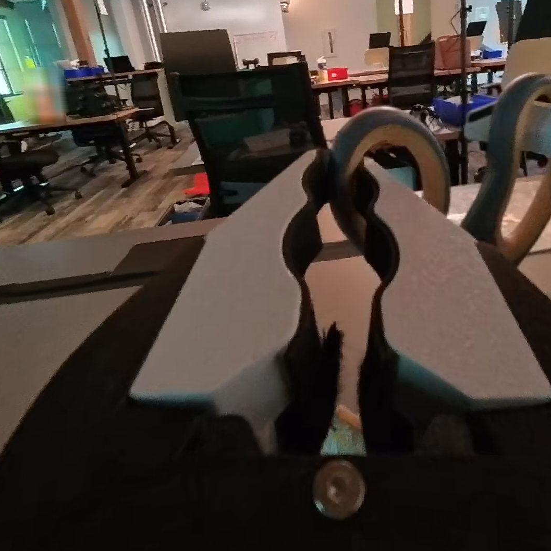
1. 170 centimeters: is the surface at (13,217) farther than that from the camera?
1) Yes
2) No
1
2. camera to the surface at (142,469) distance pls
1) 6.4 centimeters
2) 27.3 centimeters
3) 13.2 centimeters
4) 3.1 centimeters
1
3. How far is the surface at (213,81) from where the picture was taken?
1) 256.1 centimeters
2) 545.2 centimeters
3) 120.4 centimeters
3
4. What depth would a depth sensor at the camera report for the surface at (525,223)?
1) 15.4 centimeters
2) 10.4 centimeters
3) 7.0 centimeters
1
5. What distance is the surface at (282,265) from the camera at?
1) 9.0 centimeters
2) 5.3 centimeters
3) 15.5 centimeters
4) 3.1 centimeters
1
